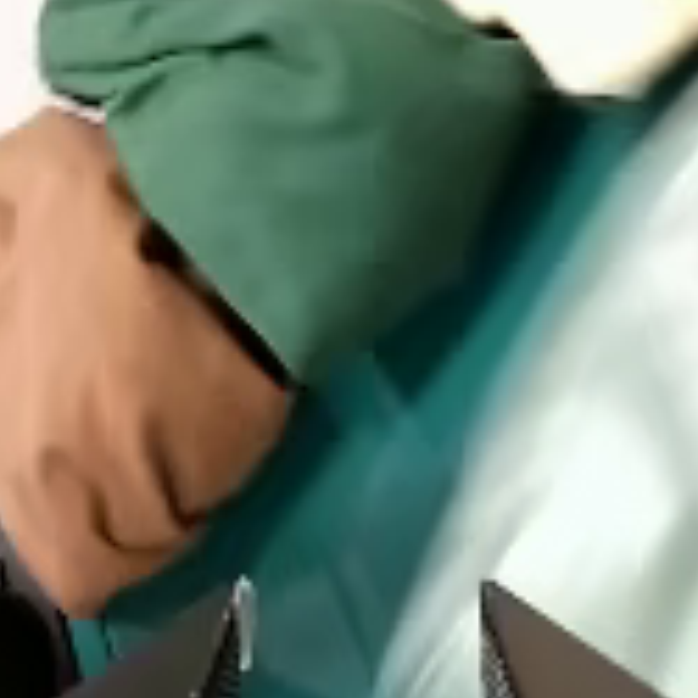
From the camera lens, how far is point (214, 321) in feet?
1.542

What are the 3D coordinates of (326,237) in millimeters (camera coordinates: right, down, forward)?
(-8, -39, 456)

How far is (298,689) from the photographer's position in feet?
1.550

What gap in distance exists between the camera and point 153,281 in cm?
46.3

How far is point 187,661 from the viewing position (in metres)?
0.137

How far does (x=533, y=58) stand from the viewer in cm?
50.0

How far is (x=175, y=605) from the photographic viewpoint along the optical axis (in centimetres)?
53.1

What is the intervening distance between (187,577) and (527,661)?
411 millimetres

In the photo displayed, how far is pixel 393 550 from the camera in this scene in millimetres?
473

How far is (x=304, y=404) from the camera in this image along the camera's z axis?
53.6cm

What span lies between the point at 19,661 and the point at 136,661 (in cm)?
42.1

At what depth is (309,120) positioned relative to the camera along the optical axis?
0.451m

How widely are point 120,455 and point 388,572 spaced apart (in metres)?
0.108

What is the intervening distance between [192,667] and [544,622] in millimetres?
42

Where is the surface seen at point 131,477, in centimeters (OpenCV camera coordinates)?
(-8.1, 4.8, 47.2)

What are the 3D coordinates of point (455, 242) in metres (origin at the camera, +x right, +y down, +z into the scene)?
(0.040, -0.040, 0.492)
